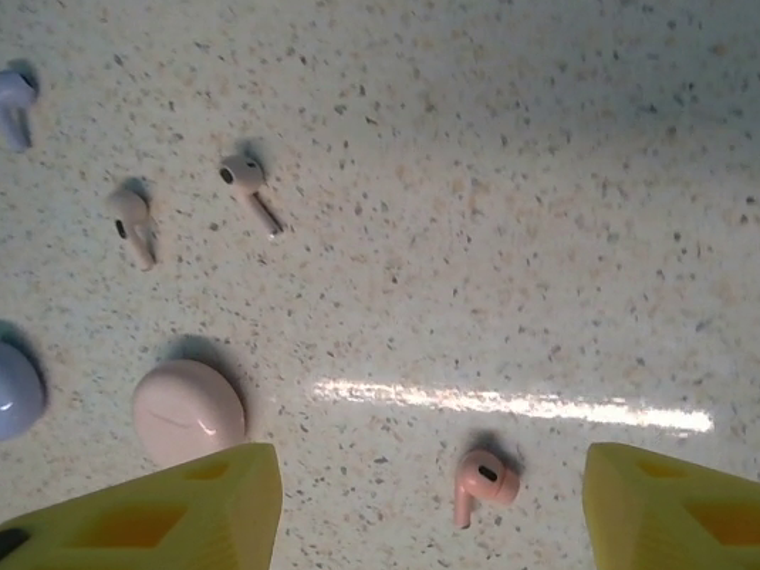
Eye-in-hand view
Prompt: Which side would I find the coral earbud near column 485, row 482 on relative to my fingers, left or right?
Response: Right.

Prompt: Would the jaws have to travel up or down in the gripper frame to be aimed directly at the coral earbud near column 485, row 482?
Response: Down.

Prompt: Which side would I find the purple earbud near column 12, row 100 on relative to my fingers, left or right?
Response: Left.

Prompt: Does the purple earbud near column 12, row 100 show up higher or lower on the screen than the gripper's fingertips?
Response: Higher.

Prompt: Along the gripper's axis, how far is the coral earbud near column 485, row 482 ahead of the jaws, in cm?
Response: About 6.6 centimeters.

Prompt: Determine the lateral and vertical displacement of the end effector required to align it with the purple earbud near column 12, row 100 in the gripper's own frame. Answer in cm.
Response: 17.1 centimeters to the left and 3.3 centimeters up.

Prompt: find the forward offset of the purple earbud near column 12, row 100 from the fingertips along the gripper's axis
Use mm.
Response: About 163 millimeters.

